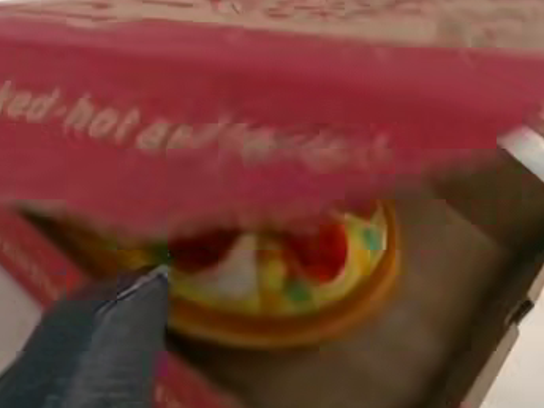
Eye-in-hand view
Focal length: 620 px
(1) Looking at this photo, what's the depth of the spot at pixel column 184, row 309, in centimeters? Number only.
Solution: 22.3
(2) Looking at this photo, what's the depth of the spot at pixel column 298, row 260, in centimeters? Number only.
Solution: 23.9
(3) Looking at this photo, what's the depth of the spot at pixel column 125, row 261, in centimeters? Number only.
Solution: 22.1
